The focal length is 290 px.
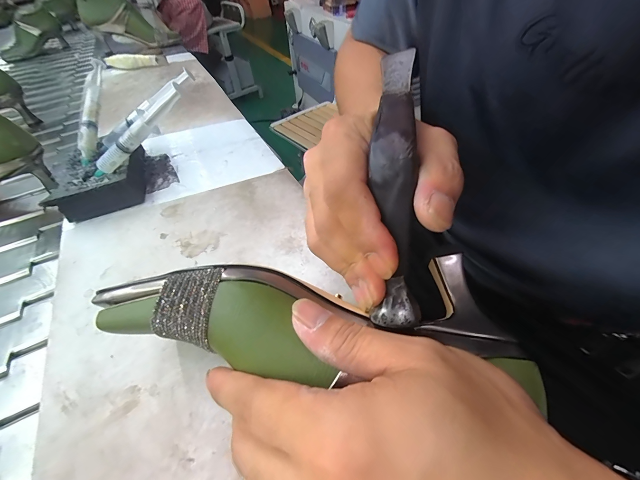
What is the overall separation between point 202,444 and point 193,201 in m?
0.24

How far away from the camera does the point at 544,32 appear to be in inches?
6.89

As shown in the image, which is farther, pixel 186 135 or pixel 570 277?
pixel 186 135

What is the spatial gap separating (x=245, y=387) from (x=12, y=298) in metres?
0.37

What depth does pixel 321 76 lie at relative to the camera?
5.048 ft

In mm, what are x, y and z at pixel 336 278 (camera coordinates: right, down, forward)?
(14, 32, 241)

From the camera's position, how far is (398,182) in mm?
140

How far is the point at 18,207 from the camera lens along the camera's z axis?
1.472 feet

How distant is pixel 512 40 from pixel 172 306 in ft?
0.88

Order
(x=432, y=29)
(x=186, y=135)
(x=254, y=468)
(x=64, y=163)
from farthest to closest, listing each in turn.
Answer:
(x=186, y=135) > (x=64, y=163) > (x=432, y=29) > (x=254, y=468)

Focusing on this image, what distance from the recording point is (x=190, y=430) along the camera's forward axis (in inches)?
6.83

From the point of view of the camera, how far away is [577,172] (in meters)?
0.19

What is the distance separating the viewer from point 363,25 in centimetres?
33.2

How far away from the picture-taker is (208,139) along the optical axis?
415mm

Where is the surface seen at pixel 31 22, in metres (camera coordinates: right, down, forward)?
(-1.146, -0.867, 1.138)

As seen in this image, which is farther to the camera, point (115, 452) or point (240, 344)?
point (115, 452)

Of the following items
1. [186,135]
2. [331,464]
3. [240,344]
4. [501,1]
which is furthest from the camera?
[186,135]

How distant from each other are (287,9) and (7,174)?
5.351 ft

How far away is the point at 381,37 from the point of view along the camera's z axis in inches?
12.57

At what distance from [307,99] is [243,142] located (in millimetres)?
1570

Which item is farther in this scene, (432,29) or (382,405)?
(432,29)

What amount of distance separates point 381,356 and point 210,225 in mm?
232

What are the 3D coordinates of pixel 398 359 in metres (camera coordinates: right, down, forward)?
(0.030, 0.047, 0.111)
